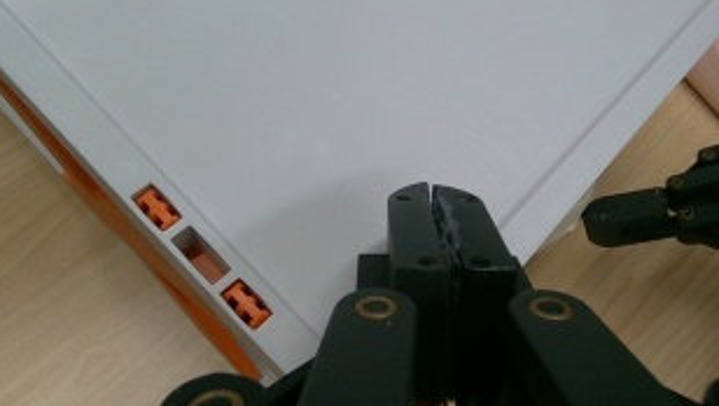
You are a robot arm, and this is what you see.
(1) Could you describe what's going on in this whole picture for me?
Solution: A black robotic gripper with its jaws together reaches over a pale grey panel with a raised rim. The rim has a row of square slots on the left, some holding orange pieces, and there is orange along the panel's side. Light wood-look surface shows around it, and part of another black mechanical gripper or finger appears on the right.
(2) Estimate depth: the point at <353, 71>. Answer in cm. Number only.
Solution: 12.6
(3) ok so point <636, 334> and point <71, 397>, which one is further away from the camera in this shot
Solution: point <636, 334>
(4) From where this photo was taken, how far away is point <192, 124>, in cm? Number only.
Solution: 11.3
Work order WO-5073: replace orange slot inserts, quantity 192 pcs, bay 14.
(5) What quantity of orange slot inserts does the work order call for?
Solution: The work order calls for 192 pcs of orange slot inserts.
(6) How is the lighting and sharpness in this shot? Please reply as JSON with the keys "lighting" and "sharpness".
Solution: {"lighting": "soft and fairly even, with a faint shadow on the panel", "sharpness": "slightly soft and low in detail"}
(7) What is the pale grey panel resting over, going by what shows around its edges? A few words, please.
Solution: a light wood-look surface
